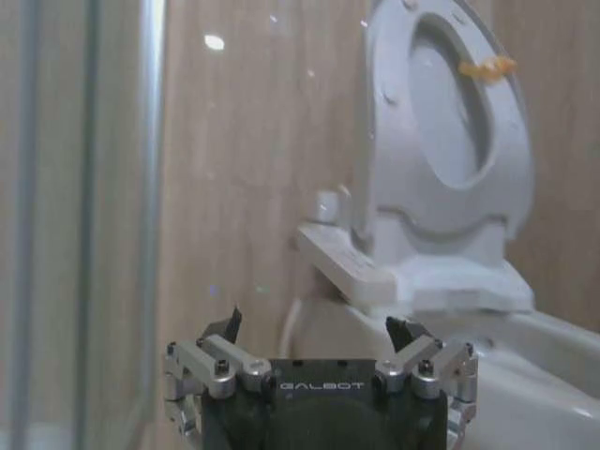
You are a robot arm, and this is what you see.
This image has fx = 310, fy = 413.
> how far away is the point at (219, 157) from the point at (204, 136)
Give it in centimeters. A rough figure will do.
Roughly 5 centimeters.
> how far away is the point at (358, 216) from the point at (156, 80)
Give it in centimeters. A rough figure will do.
Roughly 55 centimeters.
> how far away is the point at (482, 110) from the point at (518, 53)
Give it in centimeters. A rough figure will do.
Roughly 48 centimeters.
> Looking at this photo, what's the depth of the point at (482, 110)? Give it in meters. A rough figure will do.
Approximately 0.66 meters.
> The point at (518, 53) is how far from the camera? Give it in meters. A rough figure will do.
I'd estimate 0.96 meters.
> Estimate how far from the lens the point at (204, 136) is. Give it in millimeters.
Its depth is about 771 millimeters.
